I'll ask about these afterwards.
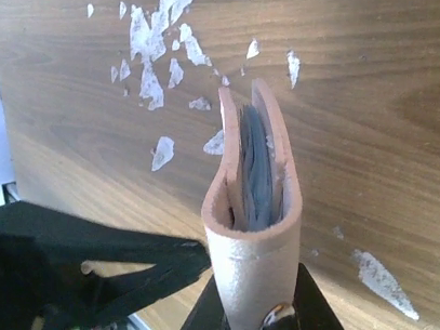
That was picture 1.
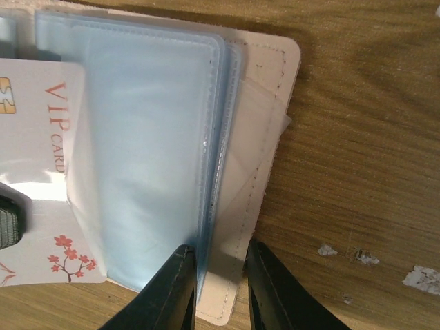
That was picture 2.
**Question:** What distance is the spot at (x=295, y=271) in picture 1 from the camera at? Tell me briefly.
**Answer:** Estimated at 6.4 cm.

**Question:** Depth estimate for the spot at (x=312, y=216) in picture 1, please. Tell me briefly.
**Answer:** Maybe 17.3 cm.

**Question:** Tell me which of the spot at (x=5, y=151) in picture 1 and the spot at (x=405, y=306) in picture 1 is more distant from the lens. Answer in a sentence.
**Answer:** The spot at (x=5, y=151) in picture 1 is further away.

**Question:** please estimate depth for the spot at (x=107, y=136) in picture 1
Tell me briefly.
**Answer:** About 32.6 cm from the camera.

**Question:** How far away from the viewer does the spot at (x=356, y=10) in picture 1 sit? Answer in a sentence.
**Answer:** It's roughly 13.5 cm from the lens.

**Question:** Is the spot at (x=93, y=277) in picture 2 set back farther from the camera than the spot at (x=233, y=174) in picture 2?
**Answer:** Yep

